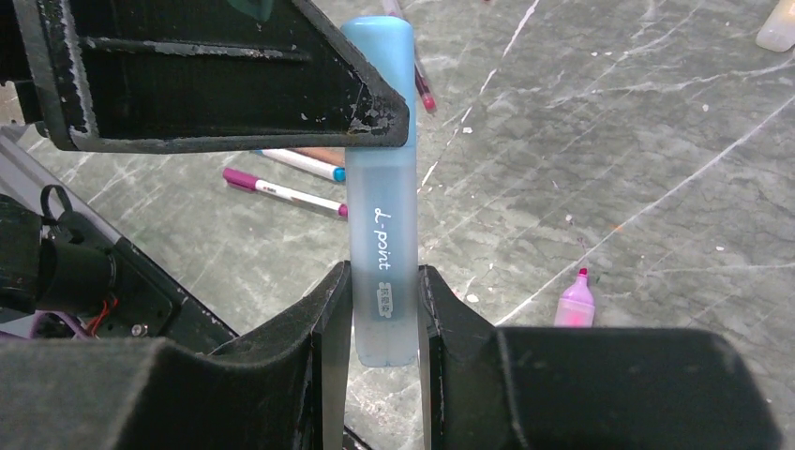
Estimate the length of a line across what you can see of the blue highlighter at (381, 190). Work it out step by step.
True size: about 2.2 cm
Edges: (347, 192), (415, 190)
Size in the image = sqrt((415 - 347)^2 + (192 - 190)^2) = 68 px
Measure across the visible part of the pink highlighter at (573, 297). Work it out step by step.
True size: about 2.1 cm
Edges: (561, 297), (592, 297)
Size in the image = 592 - 561 = 31 px
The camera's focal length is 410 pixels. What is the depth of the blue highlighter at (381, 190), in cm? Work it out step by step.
Distance = focal length * true size / size in the image = 410 * 2.2 / 68 = 13.3 cm
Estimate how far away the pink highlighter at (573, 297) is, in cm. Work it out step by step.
Distance = focal length * true size / size in the image = 410 * 2.1 / 31 = 27.8 cm
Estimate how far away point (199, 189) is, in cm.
41.0
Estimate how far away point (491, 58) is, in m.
0.362
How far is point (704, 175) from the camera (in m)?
0.290
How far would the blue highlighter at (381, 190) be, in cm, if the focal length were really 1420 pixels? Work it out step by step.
Distance = focal length * true size / size in the image = 1420 * 2.2 / 68 = 45.9 cm
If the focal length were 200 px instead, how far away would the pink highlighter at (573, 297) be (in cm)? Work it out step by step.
Distance = focal length * true size / size in the image = 200 * 2.1 / 31 = 13.5 cm
